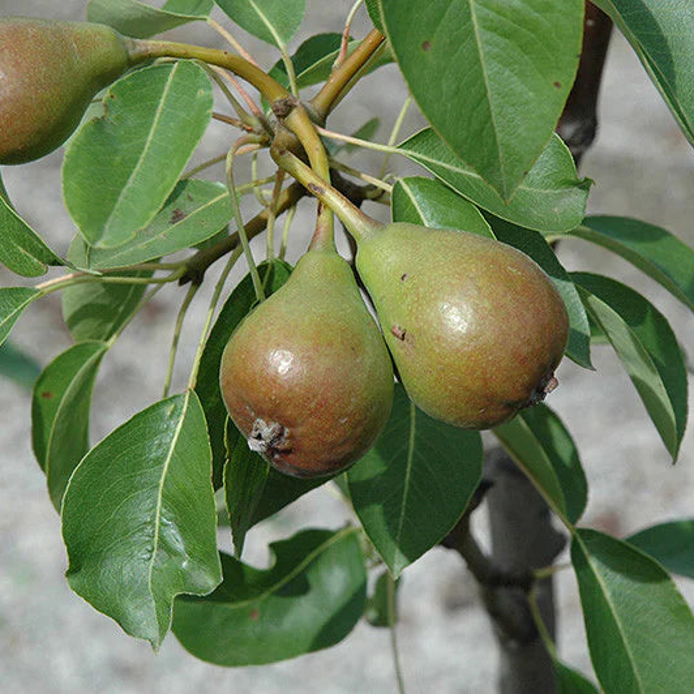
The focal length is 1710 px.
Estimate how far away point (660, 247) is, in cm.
61.1
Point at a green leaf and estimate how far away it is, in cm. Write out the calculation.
Pixel: (144, 518)
Edge pixels: (125, 630), (167, 398)
Size in pixels = sqrt((167 - 125)**2 + (630 - 398)**2) = 236 px
Real size ~ 6.6 cm
Distance from the camera = focal length * real size / size in pixels = 1710 * 6.6 / 236 = 47.8 cm
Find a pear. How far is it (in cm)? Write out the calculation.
Pixel: (308, 371)
Edge pixels: (303, 475), (318, 248)
Size in pixels = sqrt((318 - 303)**2 + (475 - 248)**2) = 227 px
Real size ~ 5.7 cm
Distance from the camera = focal length * real size / size in pixels = 1710 * 5.7 / 227 = 42.9 cm
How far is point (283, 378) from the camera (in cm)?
42.4
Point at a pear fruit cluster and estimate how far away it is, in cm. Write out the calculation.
Pixel: (427, 330)
Edge pixels: (223, 395), (557, 294)
Size in pixels = sqrt((557 - 223)**2 + (395 - 294)**2) = 349 px
Real size ~ 8.8 cm
Distance from the camera = focal length * real size / size in pixels = 1710 * 8.8 / 349 = 43.1 cm
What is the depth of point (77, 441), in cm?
55.8
